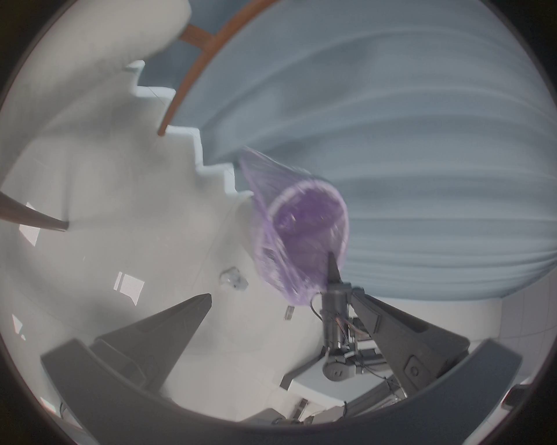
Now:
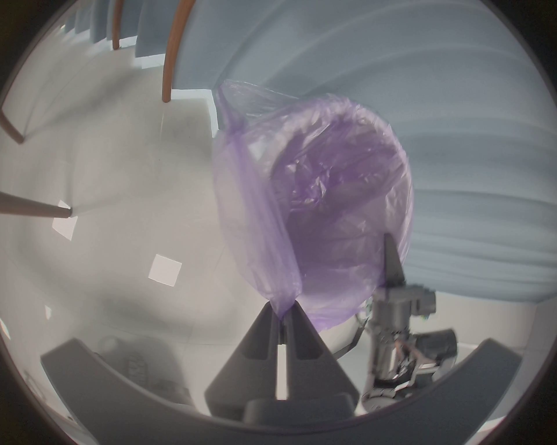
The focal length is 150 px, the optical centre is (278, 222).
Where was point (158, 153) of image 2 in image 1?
[151, 181]
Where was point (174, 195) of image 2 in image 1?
[163, 218]
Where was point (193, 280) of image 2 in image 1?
[176, 292]
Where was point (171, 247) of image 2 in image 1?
[158, 263]
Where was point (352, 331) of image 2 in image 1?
[319, 342]
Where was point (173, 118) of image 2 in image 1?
[166, 150]
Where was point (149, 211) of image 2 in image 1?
[142, 231]
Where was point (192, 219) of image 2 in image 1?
[177, 239]
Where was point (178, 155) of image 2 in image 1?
[168, 183]
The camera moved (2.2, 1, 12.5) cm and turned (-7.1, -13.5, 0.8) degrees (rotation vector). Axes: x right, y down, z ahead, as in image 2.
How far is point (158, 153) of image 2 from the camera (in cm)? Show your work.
Match in image 1: (151, 181)
Lens distortion: too large to triangulate
Depth by eye ≈ 32.3 cm
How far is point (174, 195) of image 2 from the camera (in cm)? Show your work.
Match in image 1: (163, 218)
Lens distortion: too large to triangulate
Depth by eye ≈ 36.8 cm
